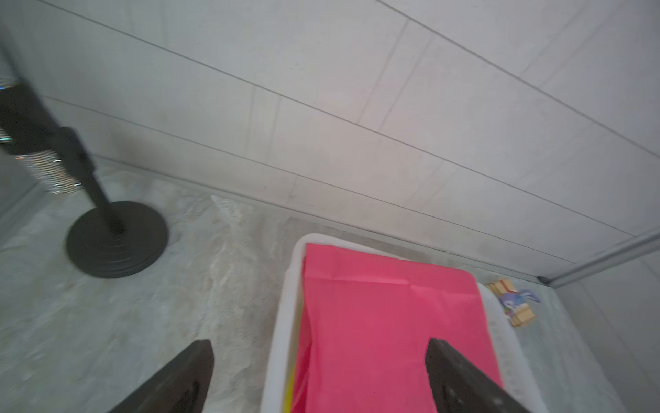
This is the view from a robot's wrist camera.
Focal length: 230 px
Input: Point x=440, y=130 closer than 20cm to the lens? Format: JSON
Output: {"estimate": false}
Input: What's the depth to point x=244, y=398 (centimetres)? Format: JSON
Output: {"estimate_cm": 27.2}
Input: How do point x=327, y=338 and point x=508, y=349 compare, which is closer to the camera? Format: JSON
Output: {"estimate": "point x=327, y=338"}
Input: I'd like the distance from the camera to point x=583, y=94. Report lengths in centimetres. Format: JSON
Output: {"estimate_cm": 31.7}
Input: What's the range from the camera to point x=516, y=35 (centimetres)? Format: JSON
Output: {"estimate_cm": 27.3}
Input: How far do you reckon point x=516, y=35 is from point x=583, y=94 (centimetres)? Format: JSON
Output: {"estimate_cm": 14.3}
